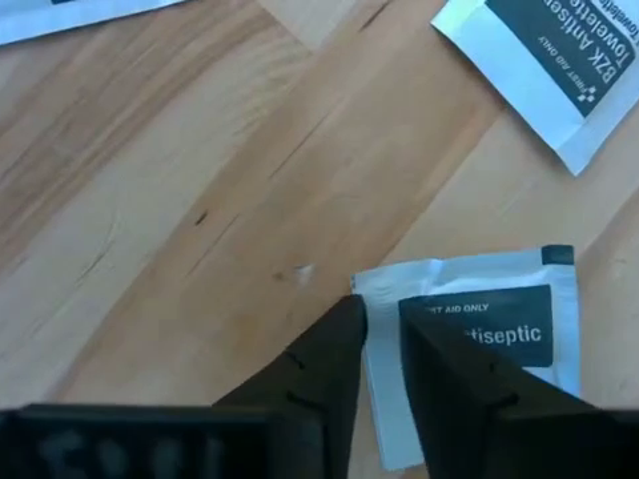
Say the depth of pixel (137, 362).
0.111 metres.
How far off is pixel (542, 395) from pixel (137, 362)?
0.093 metres.
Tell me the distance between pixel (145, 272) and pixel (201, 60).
0.052 metres.
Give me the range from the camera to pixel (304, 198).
0.107 metres.
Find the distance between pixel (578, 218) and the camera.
0.111 metres.
